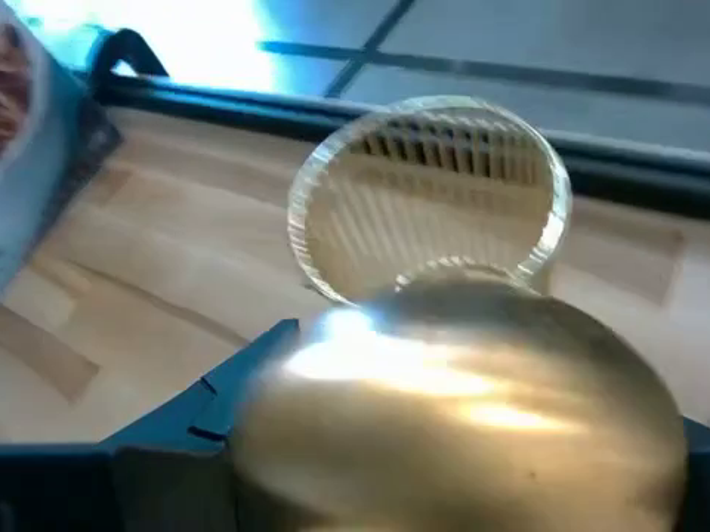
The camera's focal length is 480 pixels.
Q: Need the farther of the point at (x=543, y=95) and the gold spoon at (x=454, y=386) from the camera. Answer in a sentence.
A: Between the point at (x=543, y=95) and the gold spoon at (x=454, y=386), the greater distance from the camera belongs to the point at (x=543, y=95).
